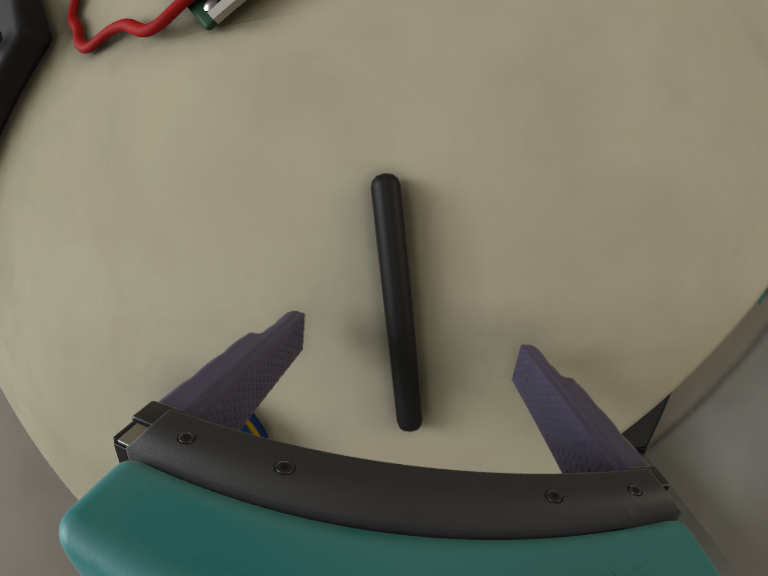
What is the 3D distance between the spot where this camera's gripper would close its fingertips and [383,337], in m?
0.031

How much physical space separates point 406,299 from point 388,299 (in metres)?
0.011

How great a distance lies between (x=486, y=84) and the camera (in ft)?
0.629

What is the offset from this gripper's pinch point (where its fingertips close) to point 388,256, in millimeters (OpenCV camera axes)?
(-14, -53, -3)

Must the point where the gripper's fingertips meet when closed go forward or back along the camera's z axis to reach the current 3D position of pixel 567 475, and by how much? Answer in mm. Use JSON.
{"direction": "back", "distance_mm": 135}

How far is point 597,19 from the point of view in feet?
0.560

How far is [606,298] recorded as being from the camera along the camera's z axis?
0.213 meters

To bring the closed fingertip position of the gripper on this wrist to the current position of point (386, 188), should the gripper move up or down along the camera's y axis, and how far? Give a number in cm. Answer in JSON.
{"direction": "up", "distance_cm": 9.1}

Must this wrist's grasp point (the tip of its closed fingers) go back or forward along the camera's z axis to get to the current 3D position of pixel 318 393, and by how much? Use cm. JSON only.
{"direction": "forward", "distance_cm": 3.8}

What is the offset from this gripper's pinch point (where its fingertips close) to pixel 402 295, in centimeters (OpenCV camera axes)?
(-0.5, -3.1, 0.1)

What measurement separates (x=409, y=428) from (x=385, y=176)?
0.161 metres

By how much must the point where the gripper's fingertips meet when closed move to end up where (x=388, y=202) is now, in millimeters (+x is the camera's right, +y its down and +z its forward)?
(-14, -83, -10)

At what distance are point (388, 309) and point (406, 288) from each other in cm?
1.7

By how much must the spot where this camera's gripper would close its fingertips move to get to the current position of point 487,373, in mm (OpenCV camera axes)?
(55, 23, 26)

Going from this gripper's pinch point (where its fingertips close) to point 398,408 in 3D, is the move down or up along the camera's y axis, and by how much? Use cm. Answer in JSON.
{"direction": "down", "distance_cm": 4.4}

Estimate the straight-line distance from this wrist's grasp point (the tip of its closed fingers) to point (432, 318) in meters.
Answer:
0.030

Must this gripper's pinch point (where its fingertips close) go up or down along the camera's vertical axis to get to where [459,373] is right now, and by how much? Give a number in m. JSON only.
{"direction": "down", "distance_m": 0.022}

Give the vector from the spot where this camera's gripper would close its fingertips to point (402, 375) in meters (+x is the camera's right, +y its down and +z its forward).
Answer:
(-0.005, 0.019, 0.011)

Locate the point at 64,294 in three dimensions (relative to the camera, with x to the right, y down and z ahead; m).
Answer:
(-0.315, 0.006, 0.249)

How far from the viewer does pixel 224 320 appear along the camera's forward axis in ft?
0.779
